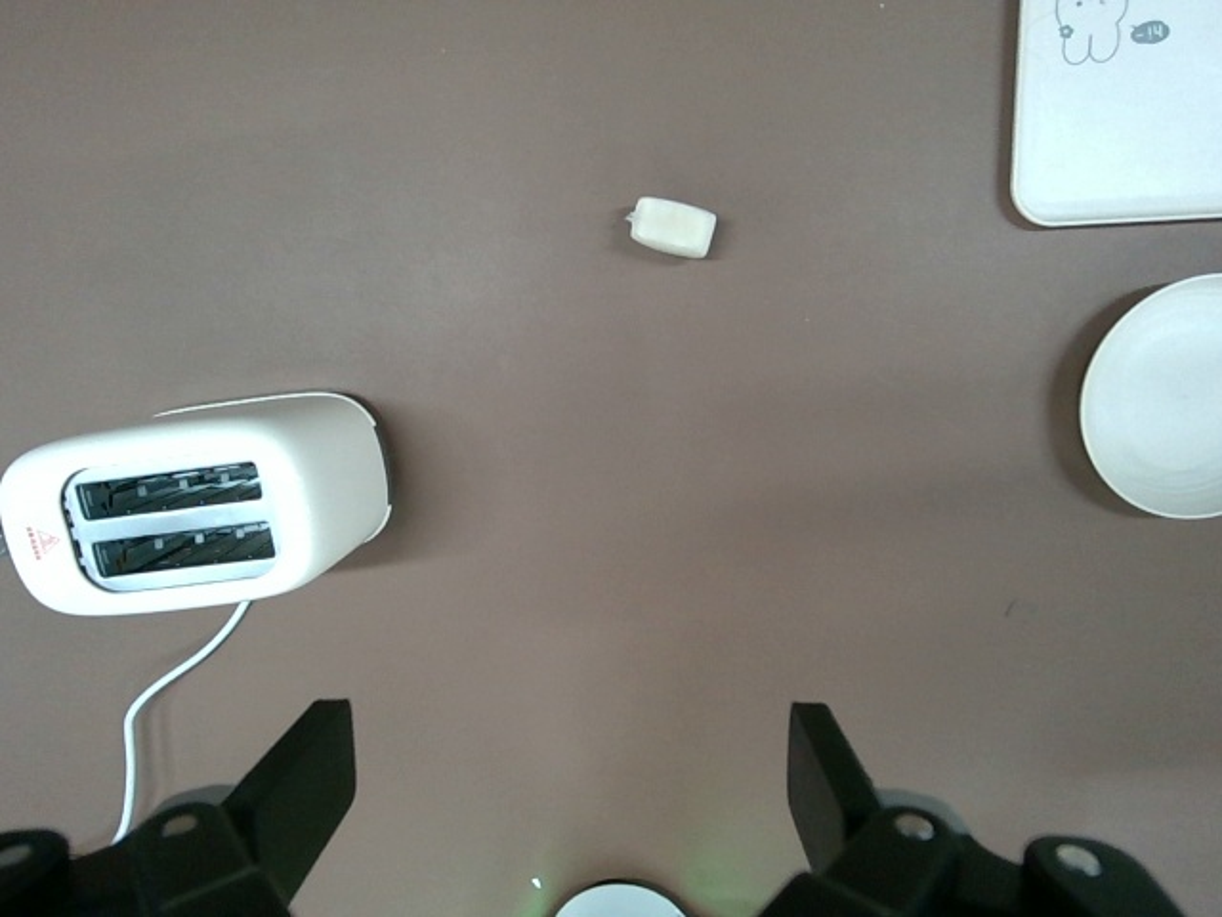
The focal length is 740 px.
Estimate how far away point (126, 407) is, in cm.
64.9
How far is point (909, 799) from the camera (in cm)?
70.0
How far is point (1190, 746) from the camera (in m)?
0.682
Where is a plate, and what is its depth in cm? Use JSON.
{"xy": [1152, 390], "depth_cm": 61.8}
